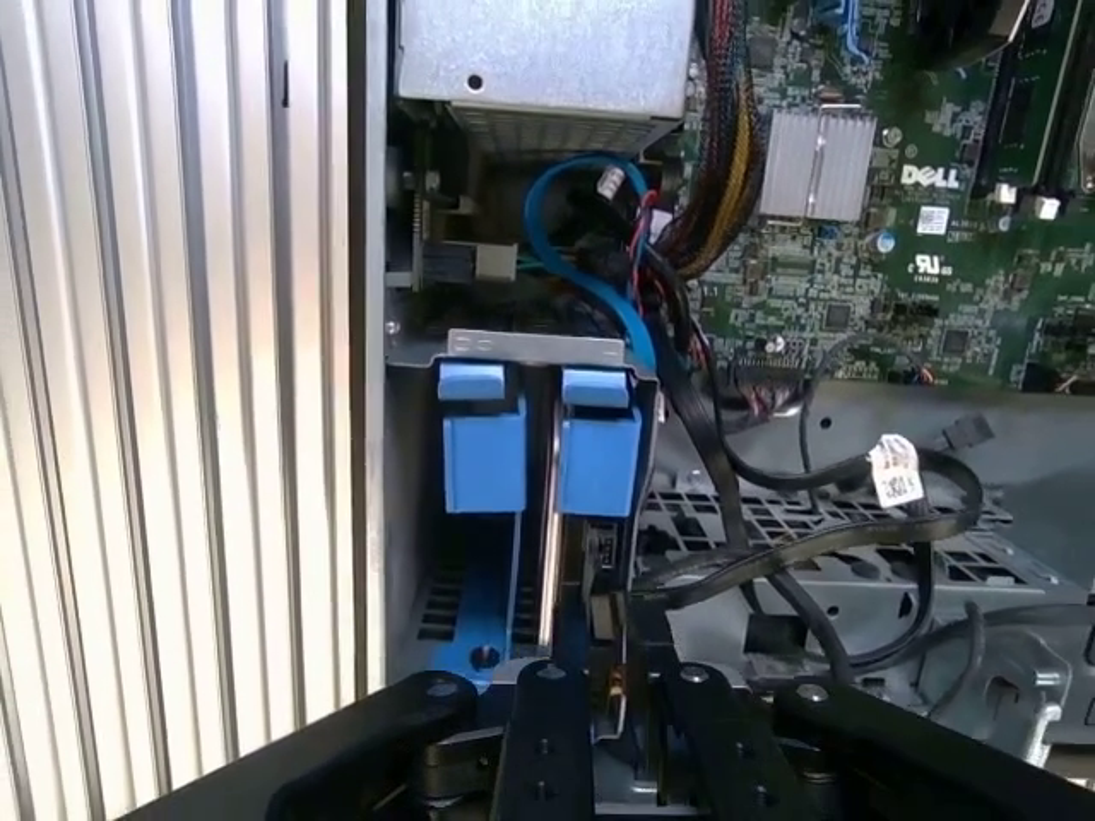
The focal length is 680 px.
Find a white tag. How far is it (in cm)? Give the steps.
Position in the image: (895, 466)
Endpoints: (888, 436), (903, 504)
Span in pixels = sqrt((903 - 888)^2 + (504 - 436)^2) = 70 px
Real span ≈ 2.1 cm
Distance from the camera = focal length * real span / span in pixels = 680 * 2.1 / 70 = 20.4 cm
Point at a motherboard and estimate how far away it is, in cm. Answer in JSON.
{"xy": [964, 252], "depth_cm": 29.9}
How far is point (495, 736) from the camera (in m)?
0.104
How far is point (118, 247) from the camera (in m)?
0.308
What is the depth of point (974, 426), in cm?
31.8
